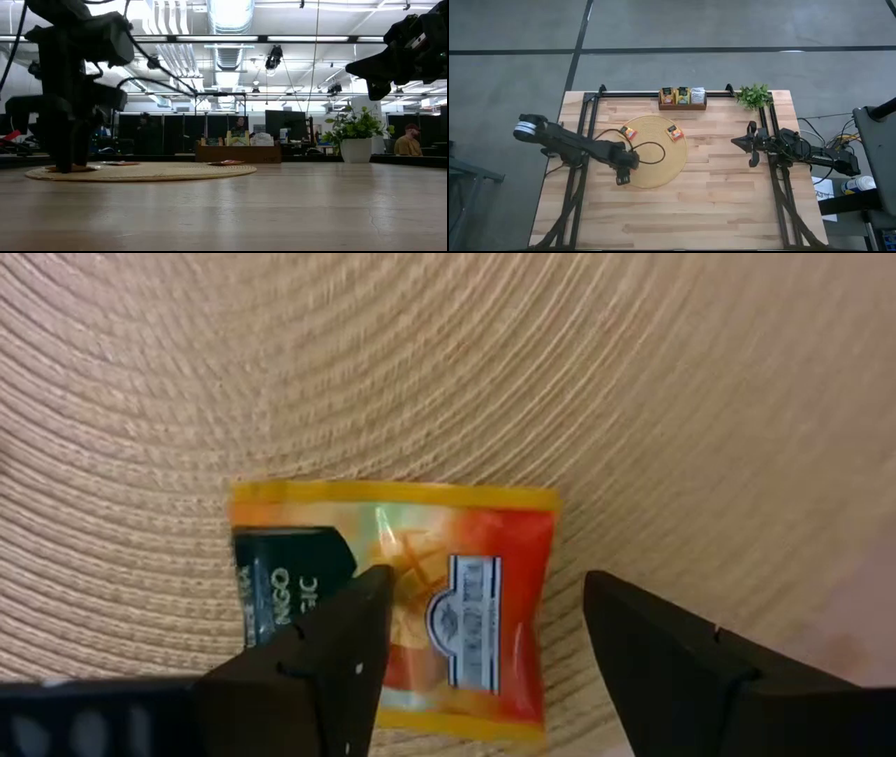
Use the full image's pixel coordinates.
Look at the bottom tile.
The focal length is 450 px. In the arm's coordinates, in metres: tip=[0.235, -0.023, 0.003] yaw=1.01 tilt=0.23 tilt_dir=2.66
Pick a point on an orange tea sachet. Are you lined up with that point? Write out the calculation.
Orange tea sachet: at (406, 596)
Spot straight below the gripper: (493, 586)
Gap right in the image ~ -0.021 m
Gap up in the image ~ -0.004 m
Image right, in the arm's axes = (cos(yaw), sin(yaw)) = (cos(1.01), sin(1.01)) = (0.532, 0.847)
Image up, in the arm's axes = (-sin(yaw), cos(yaw)) = (-0.847, 0.532)
Move = gap right * image right + gap up * image up = -0.021 * (0.532, 0.847) + (-0.004) * (-0.847, 0.532) = (-0.008, -0.020) m
Target = tip + move = (0.235, -0.023) + (-0.008, -0.020) = (0.227, -0.043) m
Distance to move = sqrt((-0.008)**2 + (-0.020)**2) = 0.022 m
Lined up (within 0.02 m)? 0.022 >= 0.02, so no
